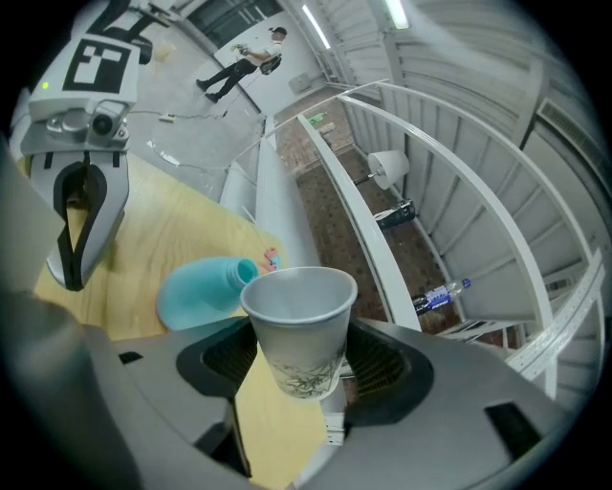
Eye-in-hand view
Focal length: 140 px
- How far is the surface at (192, 277) from me, looking through this camera in millimetres? No need to be exact. Answer in JSON.
- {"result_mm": 106}
- What's the depth of the surface at (196, 294) in this frame in millimetres? No need to be exact. Answer in JSON.
- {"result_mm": 100}
- How far away does the surface at (390, 168) sit from the point where this was shot in millimetres? No need to be exact. Answer in JSON.
- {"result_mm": 610}
- distance camera the surface at (180, 195)
I need it in millimetres. No need to be exact. Answer in JSON.
- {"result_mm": 207}
- Give me the depth of the surface at (207, 192). I need it in millimetres. No need to be exact. Answer in JSON.
- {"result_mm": 1206}
- What is the distance between the camera and the surface at (398, 298) in millimetres? No need to be exact. Answer in JSON.
- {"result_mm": 293}
- dist the surface at (390, 168) to the surface at (398, 298) in millimetres? No need to be exact. Answer in JSON.
- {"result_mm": 641}
- For this image, determine the depth of the surface at (174, 193). I need it in millimetres. No need to be exact. Answer in JSON.
- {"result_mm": 196}
